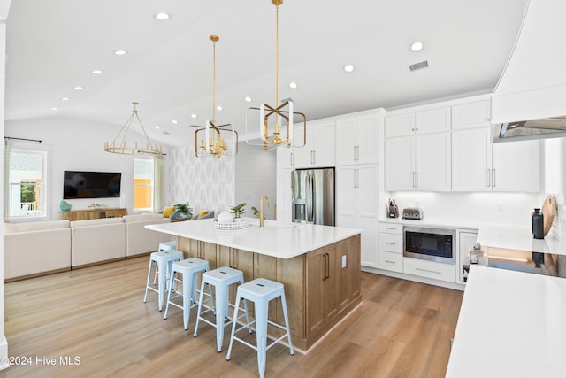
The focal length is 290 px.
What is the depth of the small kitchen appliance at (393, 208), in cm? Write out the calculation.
Edges: (392, 198), (393, 218)
Physical size ≈ 31.7 cm
Size in the image = √((393 − 392)² + (218 − 198)²) = 20 px
Depth = focal length × physical size ÷ size in the image = 290 × 31.7 ÷ 20 = 459.6 cm
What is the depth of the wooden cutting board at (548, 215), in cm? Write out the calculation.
Edges: (552, 194), (545, 236)
Physical size ≈ 39.9 cm
Size in the image = √((552 − 545)² + (236 − 194)²) = 43 px
Depth = focal length × physical size ÷ size in the image = 290 × 39.9 ÷ 43 = 269.1 cm
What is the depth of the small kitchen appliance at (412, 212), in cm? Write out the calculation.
Edges: (402, 213), (423, 214)
Physical size ≈ 32.8 cm
Size in the image = √((423 − 402)² + (214 − 213)²) = 21 px
Depth = focal length × physical size ÷ size in the image = 290 × 32.8 ÷ 21 = 453.0 cm
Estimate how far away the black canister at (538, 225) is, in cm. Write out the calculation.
Edges: (536, 208), (538, 239)
Physical size ≈ 29.5 cm
Size in the image = √((538 − 536)² + (239 − 208)²) = 31 px
Depth = focal length × physical size ÷ size in the image = 290 × 29.5 ÷ 31 = 276.0 cm
